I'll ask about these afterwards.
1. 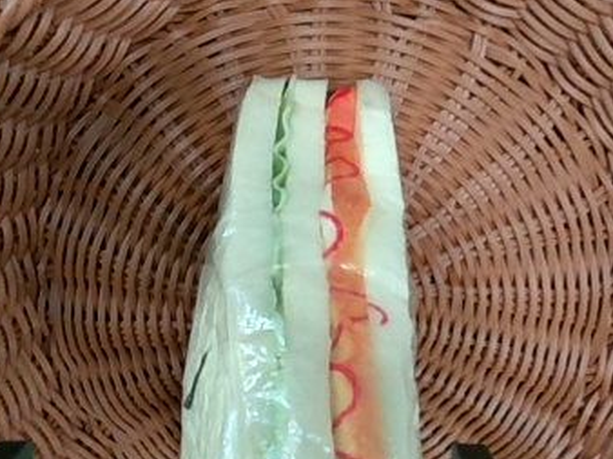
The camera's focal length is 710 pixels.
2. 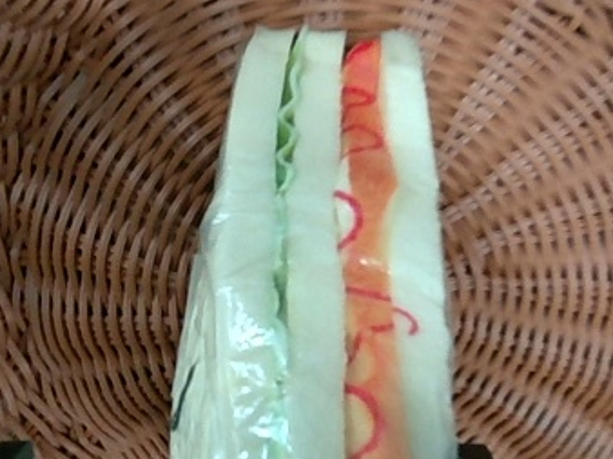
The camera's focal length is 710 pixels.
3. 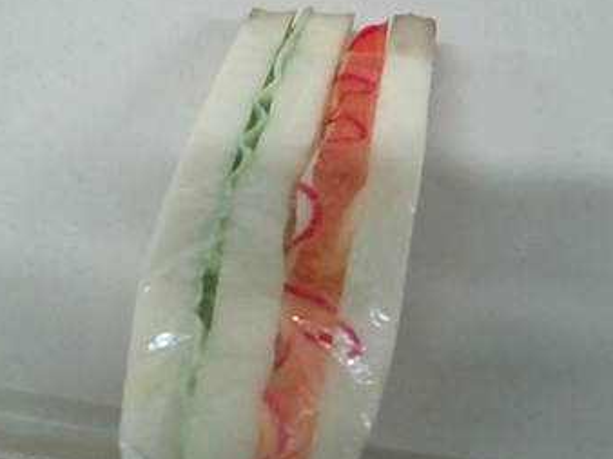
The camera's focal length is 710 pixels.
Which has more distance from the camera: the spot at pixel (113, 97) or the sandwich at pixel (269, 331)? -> spot at pixel (113, 97)
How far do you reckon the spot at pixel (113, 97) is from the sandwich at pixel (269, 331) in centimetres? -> 11.1
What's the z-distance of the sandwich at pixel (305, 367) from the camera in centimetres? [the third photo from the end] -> 16.8
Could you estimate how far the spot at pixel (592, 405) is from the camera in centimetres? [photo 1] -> 27.2
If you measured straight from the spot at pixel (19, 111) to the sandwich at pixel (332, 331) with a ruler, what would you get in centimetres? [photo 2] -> 12.5
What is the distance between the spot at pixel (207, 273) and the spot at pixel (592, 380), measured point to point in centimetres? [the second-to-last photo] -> 14.6
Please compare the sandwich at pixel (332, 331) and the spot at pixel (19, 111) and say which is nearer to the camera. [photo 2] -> sandwich at pixel (332, 331)
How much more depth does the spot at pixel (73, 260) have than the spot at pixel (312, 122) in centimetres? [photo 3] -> 7.7
